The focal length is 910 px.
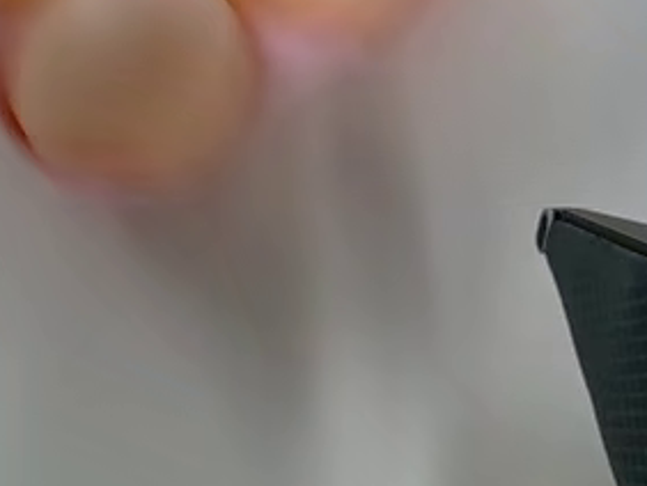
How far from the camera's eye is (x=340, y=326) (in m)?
0.169

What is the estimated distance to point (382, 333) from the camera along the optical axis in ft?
0.553

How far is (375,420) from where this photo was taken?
0.161m

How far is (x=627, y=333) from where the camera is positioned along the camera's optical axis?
0.295 ft

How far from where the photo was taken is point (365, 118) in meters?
0.186

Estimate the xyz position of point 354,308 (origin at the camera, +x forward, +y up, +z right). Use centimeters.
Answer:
(17.0, -1.2, 0.5)

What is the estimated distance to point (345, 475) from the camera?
0.513 feet

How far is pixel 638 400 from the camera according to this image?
0.088 metres

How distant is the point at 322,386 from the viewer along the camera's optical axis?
0.164 meters

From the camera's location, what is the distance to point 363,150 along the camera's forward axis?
0.600ft
